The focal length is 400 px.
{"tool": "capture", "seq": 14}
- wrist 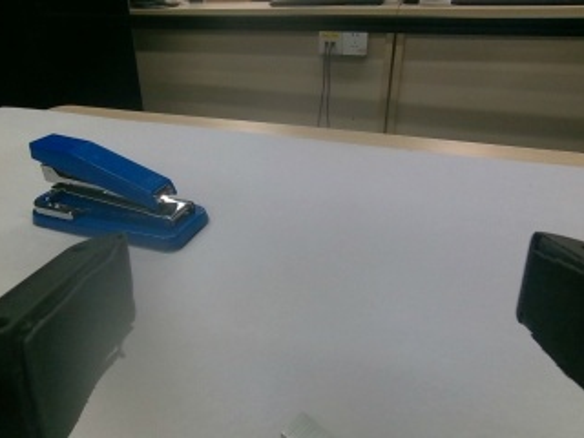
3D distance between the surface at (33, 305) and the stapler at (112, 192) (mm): 237
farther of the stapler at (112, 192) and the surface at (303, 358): stapler at (112, 192)
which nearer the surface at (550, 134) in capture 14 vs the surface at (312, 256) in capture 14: surface at (312, 256) in capture 14
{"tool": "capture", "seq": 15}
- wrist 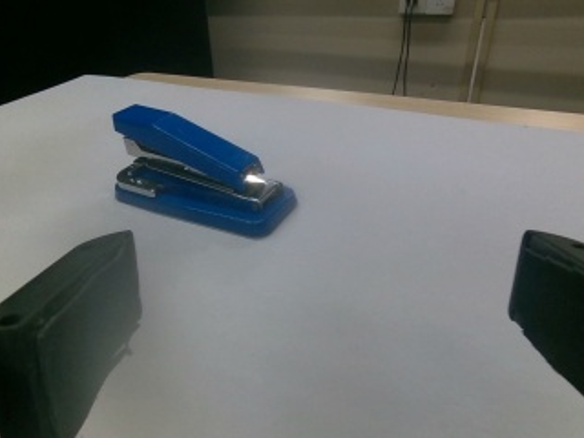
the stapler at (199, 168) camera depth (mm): 253
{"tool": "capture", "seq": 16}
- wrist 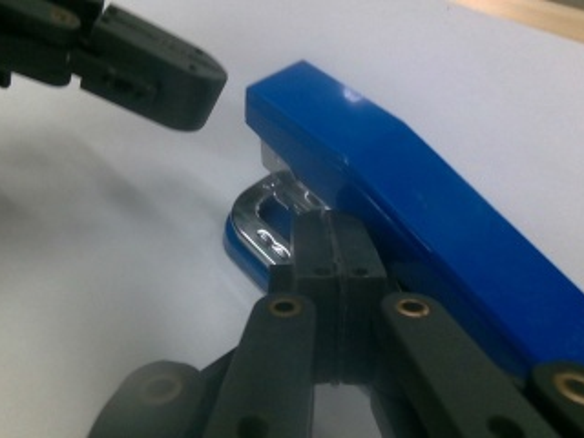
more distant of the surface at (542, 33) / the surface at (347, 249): surface at (542, 33)
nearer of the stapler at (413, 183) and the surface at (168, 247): stapler at (413, 183)
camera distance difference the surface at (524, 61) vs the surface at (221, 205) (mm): 59
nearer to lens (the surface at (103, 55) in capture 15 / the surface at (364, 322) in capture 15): surface at (364, 322) in capture 15
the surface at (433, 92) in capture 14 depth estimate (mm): 1392
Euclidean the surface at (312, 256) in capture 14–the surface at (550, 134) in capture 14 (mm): 1427
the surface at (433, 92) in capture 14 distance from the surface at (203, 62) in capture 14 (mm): 872
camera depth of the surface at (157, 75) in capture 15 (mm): 656
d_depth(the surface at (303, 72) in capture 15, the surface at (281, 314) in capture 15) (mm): 1350
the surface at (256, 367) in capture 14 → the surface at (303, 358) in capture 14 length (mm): 23
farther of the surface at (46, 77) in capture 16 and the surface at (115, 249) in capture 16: surface at (115, 249) in capture 16
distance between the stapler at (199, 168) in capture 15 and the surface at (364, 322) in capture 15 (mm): 140
